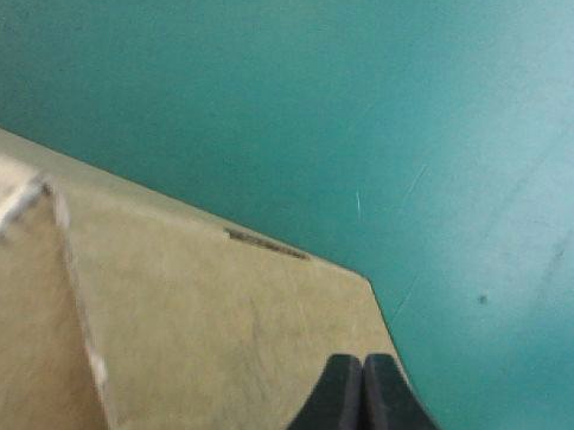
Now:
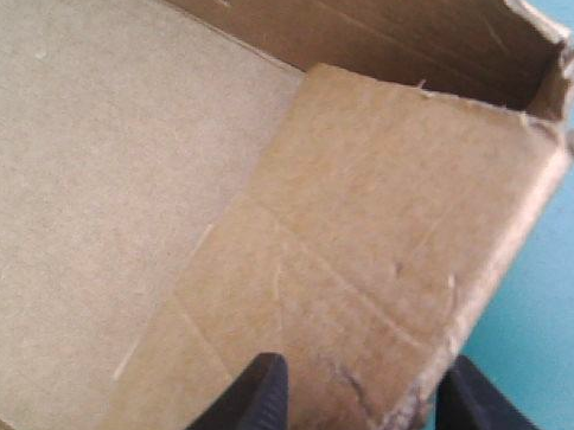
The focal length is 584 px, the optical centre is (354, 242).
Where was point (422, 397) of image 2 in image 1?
moved
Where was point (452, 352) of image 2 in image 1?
moved
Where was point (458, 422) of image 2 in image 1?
on the gripper
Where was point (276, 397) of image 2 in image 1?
on the gripper
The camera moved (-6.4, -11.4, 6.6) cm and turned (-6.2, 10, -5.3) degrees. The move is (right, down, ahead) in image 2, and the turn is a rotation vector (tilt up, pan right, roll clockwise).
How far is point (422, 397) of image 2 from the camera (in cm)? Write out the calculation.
Same point in image 1: it moved, so can't triangulate
Estimated depth ≈ 10.9 cm
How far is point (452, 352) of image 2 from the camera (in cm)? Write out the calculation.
Same point in image 1: it moved, so can't triangulate
Estimated depth ≈ 10.8 cm
